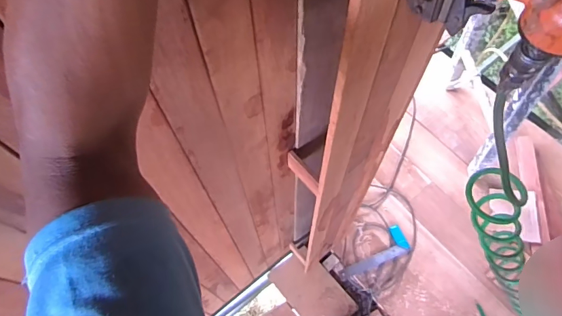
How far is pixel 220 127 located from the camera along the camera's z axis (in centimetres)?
55.2

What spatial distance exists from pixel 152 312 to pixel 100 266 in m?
0.04

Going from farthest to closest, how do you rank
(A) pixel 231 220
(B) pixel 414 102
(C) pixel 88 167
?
(B) pixel 414 102, (A) pixel 231 220, (C) pixel 88 167

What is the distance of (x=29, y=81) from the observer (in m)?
0.22

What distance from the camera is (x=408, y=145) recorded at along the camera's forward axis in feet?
5.66

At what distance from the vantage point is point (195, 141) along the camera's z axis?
0.54 meters

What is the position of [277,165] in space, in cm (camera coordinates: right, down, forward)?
(-0.7, 1.6, 79.1)

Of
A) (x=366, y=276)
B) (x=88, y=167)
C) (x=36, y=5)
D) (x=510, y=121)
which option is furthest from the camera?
(x=366, y=276)

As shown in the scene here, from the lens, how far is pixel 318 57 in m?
0.57

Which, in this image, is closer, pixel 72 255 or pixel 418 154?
pixel 72 255

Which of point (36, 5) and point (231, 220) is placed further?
point (231, 220)

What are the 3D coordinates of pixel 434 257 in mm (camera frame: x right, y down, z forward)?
(563, 366, 1457)

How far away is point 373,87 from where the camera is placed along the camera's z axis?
0.52 m

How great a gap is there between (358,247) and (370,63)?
114.7 cm

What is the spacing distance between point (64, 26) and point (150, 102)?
0.708ft

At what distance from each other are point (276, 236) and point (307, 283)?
13.41 inches

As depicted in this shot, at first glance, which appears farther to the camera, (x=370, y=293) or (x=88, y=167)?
(x=370, y=293)

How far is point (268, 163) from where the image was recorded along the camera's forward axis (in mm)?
750

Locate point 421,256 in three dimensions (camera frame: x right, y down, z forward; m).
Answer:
(0.516, 0.364, 1.459)

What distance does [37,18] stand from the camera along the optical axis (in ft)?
0.69

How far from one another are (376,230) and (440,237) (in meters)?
0.24

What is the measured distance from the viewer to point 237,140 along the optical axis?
0.60 meters

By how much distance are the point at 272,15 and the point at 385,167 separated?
4.270ft
